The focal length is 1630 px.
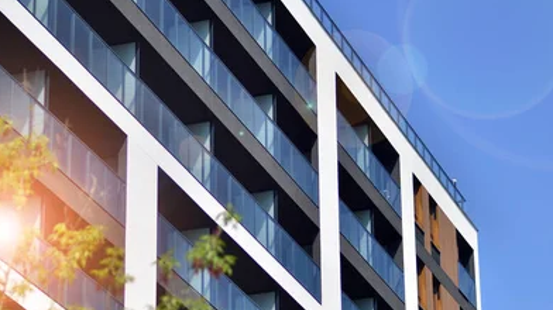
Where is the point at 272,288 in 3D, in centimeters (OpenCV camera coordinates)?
(-10, 380, 4644)

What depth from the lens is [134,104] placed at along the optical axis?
126 feet

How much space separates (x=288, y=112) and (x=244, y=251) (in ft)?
23.0

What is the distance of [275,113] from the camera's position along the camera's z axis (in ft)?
162

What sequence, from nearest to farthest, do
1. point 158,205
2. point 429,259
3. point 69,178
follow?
1. point 69,178
2. point 158,205
3. point 429,259

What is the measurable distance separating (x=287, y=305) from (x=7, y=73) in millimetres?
16482

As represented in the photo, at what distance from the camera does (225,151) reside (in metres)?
45.4

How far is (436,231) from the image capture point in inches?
2464

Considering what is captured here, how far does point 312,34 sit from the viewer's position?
51.4m

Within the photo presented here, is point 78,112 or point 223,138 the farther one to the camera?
point 223,138

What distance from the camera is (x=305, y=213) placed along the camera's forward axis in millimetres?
48931

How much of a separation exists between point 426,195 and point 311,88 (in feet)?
37.3

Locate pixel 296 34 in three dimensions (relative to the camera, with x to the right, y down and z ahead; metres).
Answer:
(0.64, -3.79, 51.13)

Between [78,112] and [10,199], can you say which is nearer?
[10,199]

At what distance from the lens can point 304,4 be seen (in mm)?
50998

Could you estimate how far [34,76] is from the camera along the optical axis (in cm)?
3529

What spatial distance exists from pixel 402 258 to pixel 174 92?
17.1 m

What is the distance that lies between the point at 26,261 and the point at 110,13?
17487 millimetres

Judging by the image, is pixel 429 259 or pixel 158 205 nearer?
pixel 158 205

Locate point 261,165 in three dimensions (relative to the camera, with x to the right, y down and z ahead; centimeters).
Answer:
(-42, 30, 4626)

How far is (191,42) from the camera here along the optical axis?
42615 mm

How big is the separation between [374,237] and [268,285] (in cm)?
1025

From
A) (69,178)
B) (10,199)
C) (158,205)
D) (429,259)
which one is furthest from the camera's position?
(429,259)
